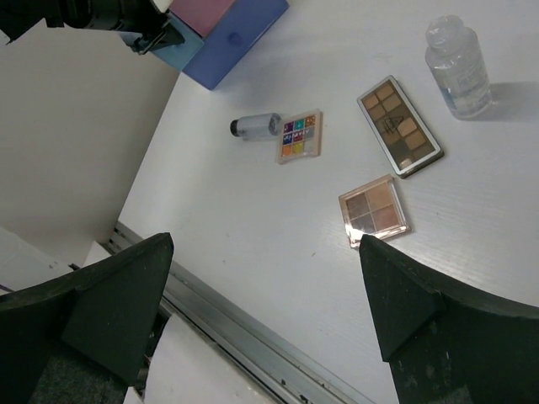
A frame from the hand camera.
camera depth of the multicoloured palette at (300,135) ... 47.8 cm
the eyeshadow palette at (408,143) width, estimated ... 5.0 cm
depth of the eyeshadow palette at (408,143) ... 36.7 cm
